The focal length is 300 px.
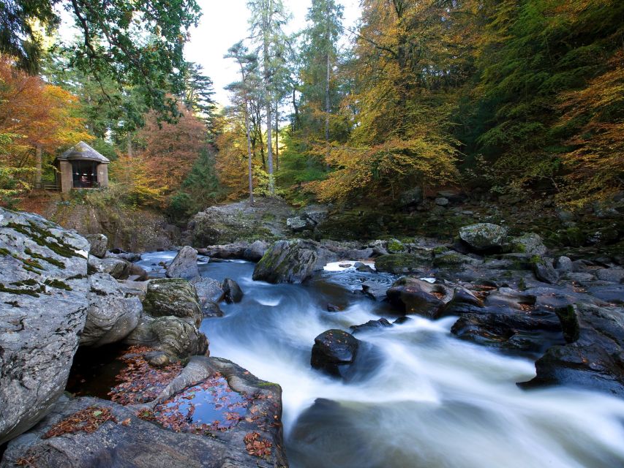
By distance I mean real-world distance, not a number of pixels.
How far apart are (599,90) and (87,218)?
68.9ft

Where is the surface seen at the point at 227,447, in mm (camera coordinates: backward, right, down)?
(-2223, -645, 1624)

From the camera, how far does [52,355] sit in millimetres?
2162

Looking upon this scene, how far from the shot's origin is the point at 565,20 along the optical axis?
963 cm

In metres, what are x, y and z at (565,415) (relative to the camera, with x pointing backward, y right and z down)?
(-3.57, 2.91, 2.09)

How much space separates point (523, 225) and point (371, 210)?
6940mm

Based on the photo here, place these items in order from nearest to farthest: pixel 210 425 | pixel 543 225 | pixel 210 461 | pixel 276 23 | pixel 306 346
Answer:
pixel 210 461 < pixel 210 425 < pixel 306 346 < pixel 543 225 < pixel 276 23

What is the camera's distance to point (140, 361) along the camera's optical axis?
3.39m

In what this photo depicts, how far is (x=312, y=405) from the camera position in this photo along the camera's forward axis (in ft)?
12.7

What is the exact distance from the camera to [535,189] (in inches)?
487

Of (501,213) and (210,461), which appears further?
(501,213)

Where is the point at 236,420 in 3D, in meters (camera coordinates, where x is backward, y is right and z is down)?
(-2.60, -0.67, 1.65)

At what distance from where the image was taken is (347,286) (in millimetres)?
8641

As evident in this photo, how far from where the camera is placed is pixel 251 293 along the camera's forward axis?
26.8 feet

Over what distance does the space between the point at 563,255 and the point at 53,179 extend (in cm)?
2542

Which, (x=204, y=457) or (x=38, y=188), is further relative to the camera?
(x=38, y=188)

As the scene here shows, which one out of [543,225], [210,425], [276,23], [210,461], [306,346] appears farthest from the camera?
[276,23]

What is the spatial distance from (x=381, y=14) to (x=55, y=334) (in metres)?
19.7

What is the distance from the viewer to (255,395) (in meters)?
3.00

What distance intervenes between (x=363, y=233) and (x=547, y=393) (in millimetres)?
11861

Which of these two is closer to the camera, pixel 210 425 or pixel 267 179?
pixel 210 425

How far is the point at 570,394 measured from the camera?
12.3 ft

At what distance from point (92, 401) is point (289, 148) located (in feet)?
82.4
